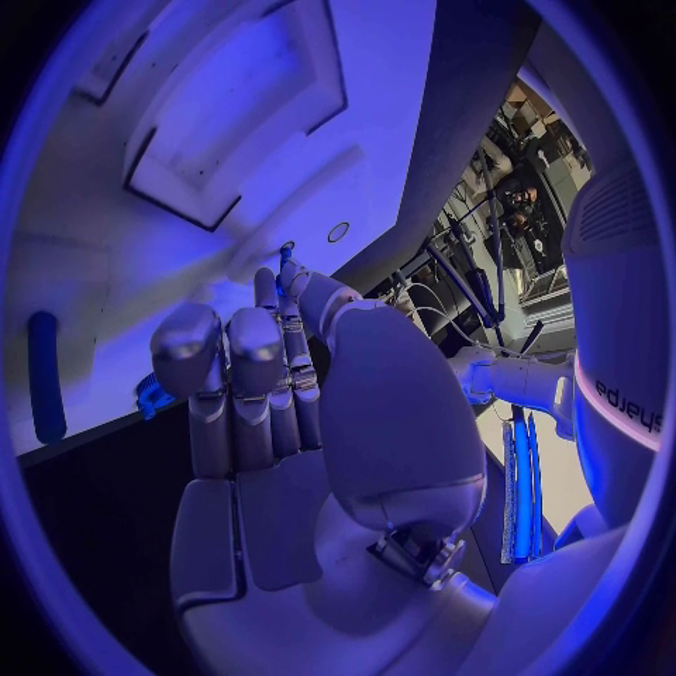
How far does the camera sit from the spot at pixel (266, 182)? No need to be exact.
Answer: 3 in
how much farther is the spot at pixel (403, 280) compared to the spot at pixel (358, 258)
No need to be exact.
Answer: 39 in
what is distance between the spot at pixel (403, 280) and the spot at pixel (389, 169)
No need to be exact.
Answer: 49 in
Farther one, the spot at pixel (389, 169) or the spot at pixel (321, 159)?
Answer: The spot at pixel (389, 169)
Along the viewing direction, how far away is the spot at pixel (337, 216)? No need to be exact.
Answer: 5 in
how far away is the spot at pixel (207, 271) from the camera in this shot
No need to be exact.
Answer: 4 in
